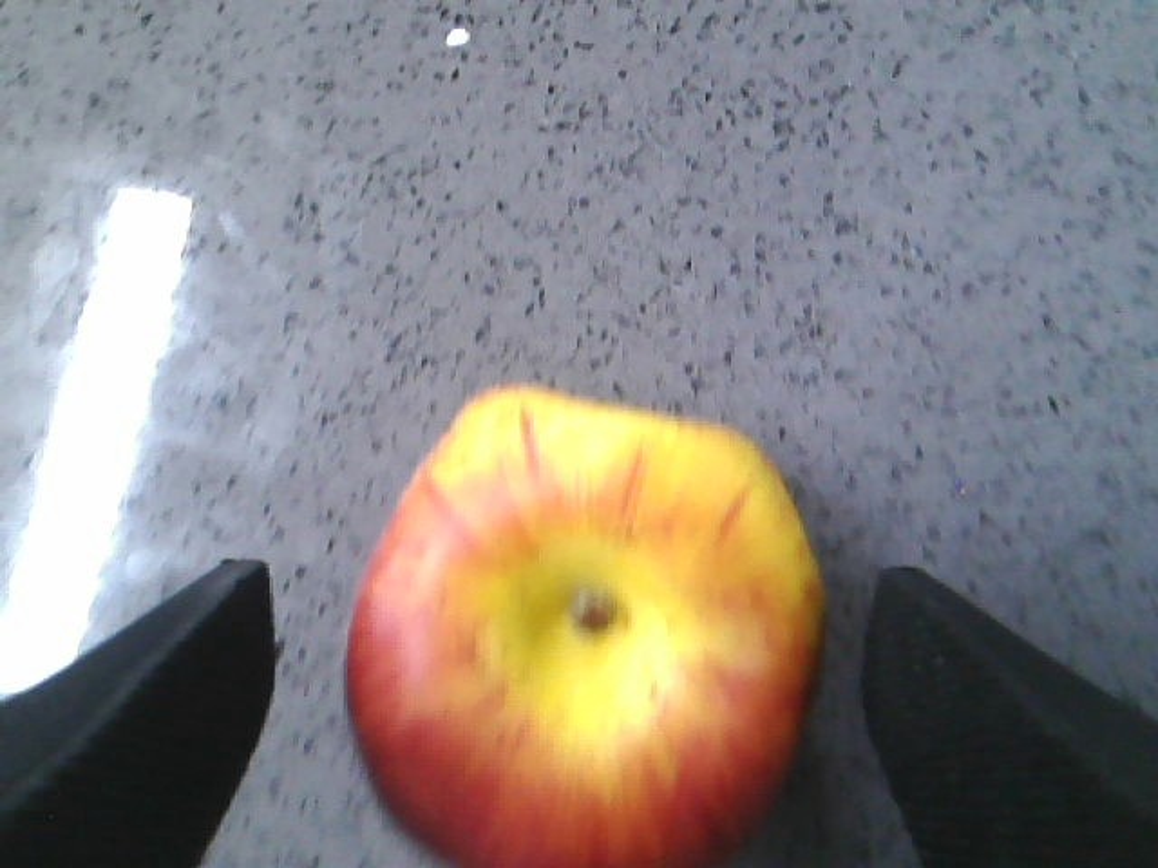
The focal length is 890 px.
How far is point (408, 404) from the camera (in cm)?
19.1
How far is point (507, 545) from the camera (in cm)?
12.5
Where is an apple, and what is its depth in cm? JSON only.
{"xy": [585, 632], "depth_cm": 12.5}
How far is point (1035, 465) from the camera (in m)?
0.192
